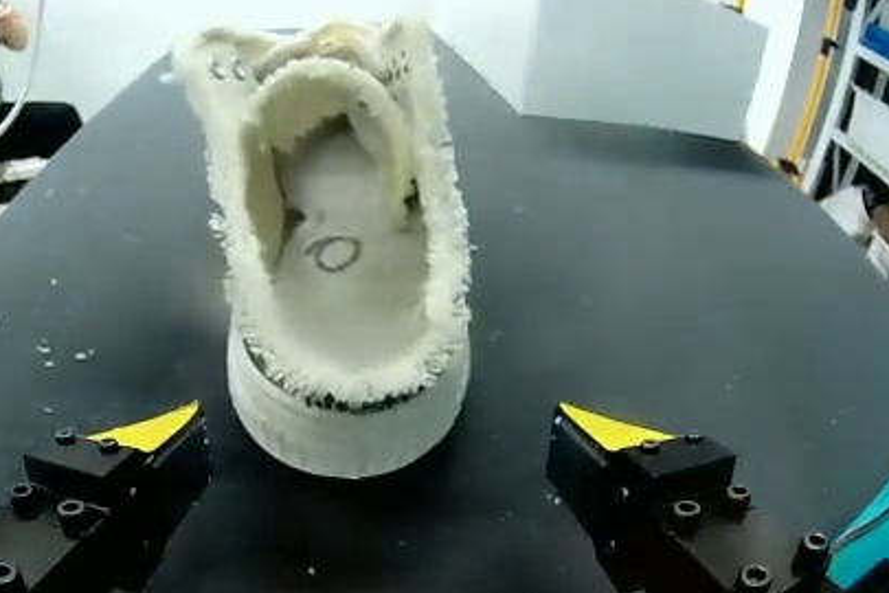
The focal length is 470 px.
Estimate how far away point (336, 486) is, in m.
0.121
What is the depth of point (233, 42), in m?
0.173
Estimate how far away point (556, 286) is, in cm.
19.7
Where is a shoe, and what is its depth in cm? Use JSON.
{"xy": [345, 403], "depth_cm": 9.8}
